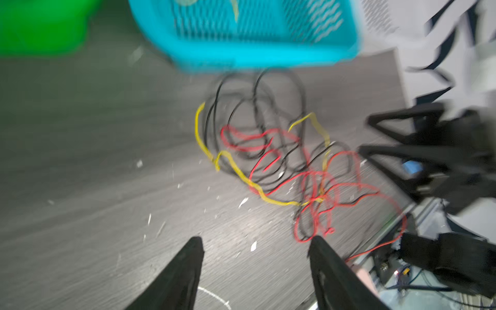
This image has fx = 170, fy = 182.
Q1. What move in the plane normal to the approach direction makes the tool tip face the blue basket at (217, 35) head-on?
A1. Left 0.05 m, up 0.11 m.

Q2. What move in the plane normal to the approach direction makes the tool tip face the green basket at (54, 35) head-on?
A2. Left 0.15 m, up 0.10 m.

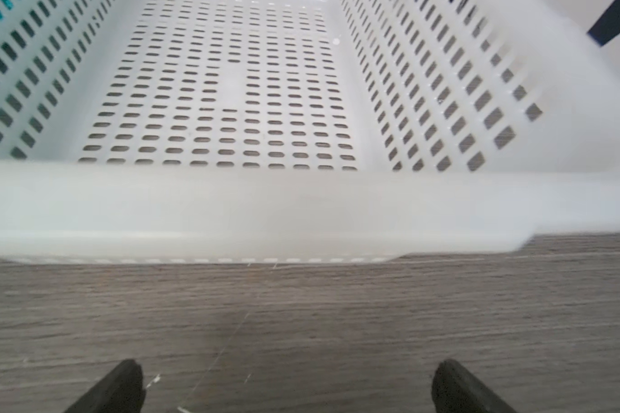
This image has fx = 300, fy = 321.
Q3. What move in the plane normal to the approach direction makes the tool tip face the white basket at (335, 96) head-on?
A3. Right 0.03 m, up 0.05 m.

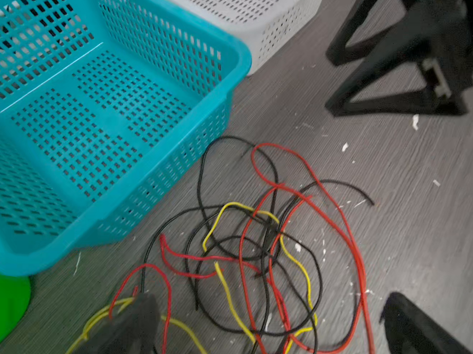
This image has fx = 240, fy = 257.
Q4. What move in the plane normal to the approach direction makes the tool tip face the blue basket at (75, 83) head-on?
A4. Left 0.29 m, up 0.04 m.

